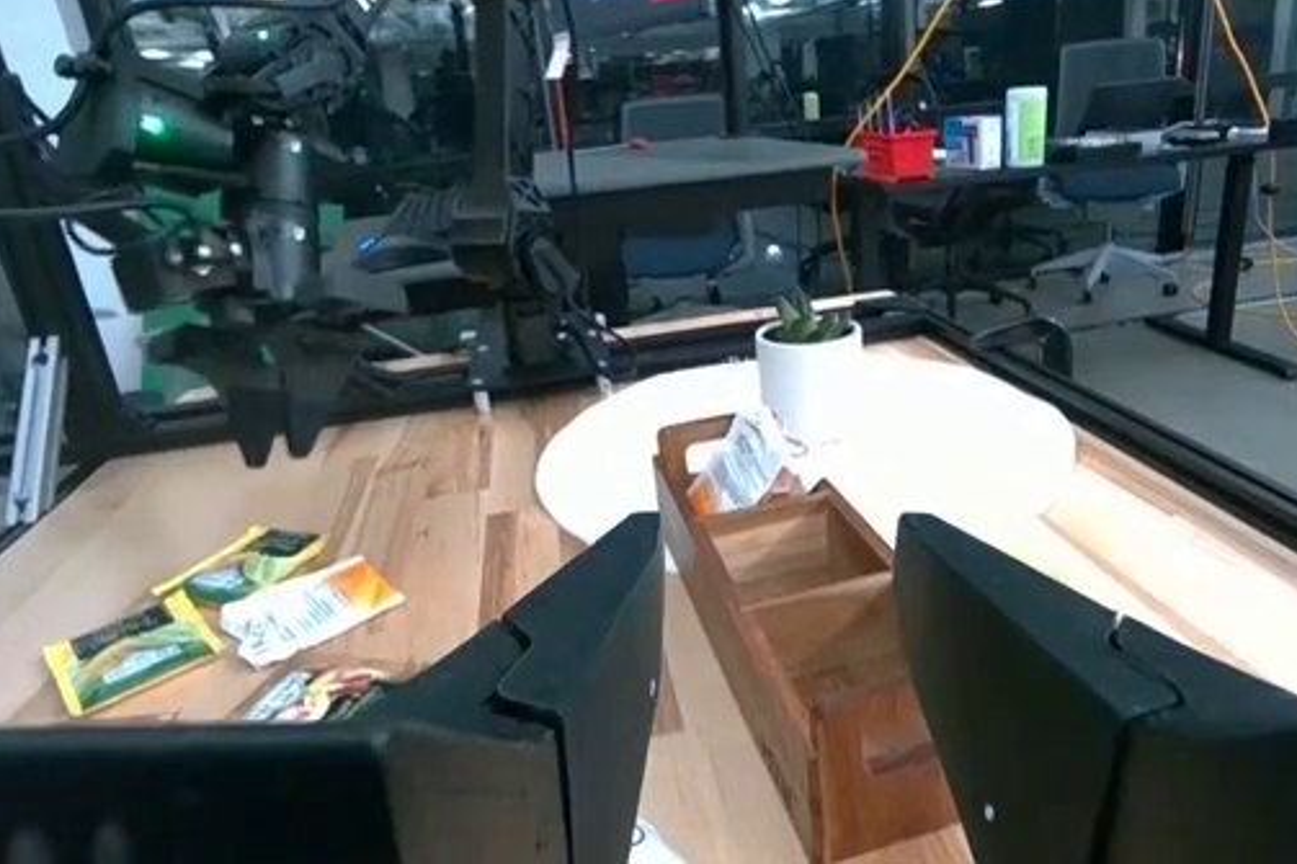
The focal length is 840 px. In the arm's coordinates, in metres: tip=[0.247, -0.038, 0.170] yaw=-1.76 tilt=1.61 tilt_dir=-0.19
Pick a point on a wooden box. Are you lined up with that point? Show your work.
Wooden box: pixel (787, 563)
Going straight down, the gripper lands: below the picture
Gap right in the picture ≈ 0.009 m
Gap up in the picture ≈ 0.263 m
Picture right, in the arm's axes = (cos(yaw), sin(yaw)) = (cos(-1.76), sin(-1.76)) = (-0.188, -0.982)
Picture up, in the arm's axes = (-sin(yaw), cos(yaw)) = (0.982, -0.188)
Move = gap right * picture right + gap up * picture up = 0.009 * (-0.188, -0.982) + 0.263 * (0.982, -0.188) = (0.257, -0.058) m
Goal = tip + move = (0.247, -0.038) + (0.257, -0.058) = (0.504, -0.096) m
Length of the move = sqrt(0.257^2 + (-0.058)^2) = 0.263 m
Lined up (within 0.02 m)? 0.263 >= 0.02, so no
